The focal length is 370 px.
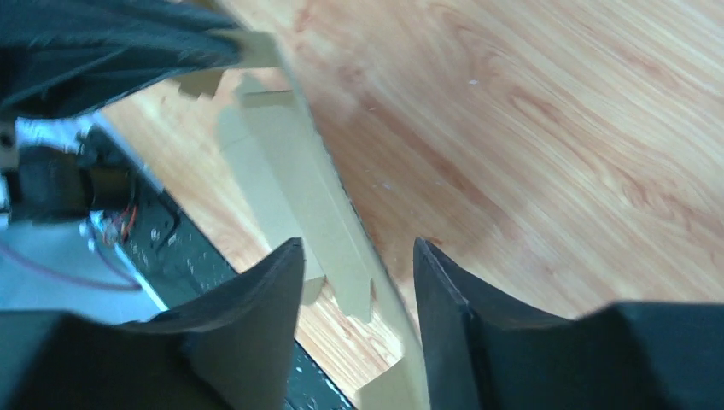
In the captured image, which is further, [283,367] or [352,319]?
[352,319]

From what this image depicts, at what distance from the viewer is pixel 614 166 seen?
31.8cm

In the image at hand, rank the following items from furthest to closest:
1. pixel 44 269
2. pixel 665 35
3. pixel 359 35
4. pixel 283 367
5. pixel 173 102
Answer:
pixel 44 269 → pixel 173 102 → pixel 359 35 → pixel 665 35 → pixel 283 367

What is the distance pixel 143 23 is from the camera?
116 millimetres

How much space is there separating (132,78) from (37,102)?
35 mm

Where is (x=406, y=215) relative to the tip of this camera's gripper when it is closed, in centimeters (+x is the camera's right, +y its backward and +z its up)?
(5.7, -23.5, 0.5)

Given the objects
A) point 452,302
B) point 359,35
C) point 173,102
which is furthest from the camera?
point 173,102

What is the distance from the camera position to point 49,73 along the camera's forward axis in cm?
12.1

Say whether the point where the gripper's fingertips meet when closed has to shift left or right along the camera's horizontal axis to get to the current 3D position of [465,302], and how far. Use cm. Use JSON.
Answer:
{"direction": "right", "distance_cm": 3.0}

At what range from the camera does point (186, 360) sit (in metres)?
0.052

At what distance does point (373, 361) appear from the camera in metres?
0.407

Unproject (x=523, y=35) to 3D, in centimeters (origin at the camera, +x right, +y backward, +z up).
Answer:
(15.3, -33.5, 15.4)

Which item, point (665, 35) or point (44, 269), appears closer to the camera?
point (665, 35)

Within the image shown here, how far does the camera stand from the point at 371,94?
0.388 m

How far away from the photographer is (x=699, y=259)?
302 millimetres

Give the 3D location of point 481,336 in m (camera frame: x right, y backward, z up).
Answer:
(0.021, -0.061, -0.023)

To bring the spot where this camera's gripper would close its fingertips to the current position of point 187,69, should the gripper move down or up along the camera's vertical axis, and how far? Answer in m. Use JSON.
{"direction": "up", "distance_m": 0.069}

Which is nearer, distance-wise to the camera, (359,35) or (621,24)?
(621,24)

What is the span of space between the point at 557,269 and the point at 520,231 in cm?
4.7

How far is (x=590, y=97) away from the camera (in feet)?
1.053

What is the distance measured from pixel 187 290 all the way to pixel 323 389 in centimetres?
21.9

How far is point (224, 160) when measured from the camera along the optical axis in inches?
17.91

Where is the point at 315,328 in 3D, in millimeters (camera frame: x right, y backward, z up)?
(-50, -429, -147)

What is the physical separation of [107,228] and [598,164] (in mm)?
611

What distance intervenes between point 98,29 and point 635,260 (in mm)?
396

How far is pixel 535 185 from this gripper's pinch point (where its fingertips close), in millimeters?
259

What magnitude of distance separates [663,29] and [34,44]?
1.340 ft
